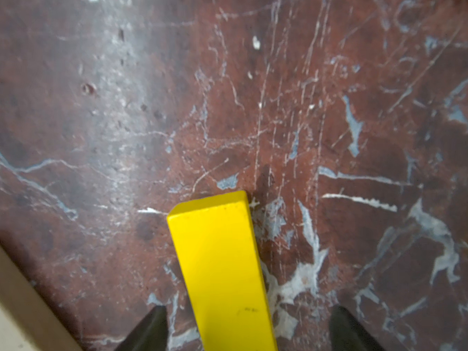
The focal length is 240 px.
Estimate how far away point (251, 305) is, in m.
0.094
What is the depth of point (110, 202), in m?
0.099
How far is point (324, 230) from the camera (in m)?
0.101
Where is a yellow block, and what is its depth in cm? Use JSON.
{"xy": [209, 223], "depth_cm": 8.5}
